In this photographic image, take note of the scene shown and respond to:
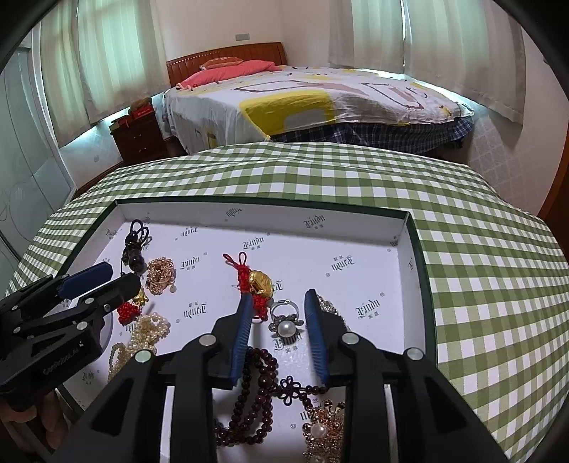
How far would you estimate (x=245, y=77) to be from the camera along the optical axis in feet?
4.182

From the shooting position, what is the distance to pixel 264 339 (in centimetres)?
13.3

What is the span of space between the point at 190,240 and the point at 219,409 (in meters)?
0.153

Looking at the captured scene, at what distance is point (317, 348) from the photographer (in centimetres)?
7.6

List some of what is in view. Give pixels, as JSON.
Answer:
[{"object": "pearl ring", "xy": [284, 322]}]

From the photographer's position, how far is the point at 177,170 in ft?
1.080

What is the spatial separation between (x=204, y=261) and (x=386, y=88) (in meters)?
0.950

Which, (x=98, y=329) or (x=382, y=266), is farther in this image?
(x=382, y=266)

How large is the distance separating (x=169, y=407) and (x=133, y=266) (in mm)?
132

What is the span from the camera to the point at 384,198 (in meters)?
0.213

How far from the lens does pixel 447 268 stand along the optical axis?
0.150 metres

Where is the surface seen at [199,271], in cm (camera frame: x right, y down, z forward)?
(-6.6, 2.2, 17.6)

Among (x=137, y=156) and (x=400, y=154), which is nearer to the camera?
(x=400, y=154)

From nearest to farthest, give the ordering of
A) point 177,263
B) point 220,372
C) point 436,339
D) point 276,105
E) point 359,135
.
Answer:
point 220,372
point 436,339
point 177,263
point 276,105
point 359,135

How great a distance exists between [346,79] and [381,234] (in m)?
0.900

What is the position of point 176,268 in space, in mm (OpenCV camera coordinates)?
(-90, 21, 180)

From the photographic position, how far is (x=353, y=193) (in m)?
0.224

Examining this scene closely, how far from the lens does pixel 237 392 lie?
0.358 ft
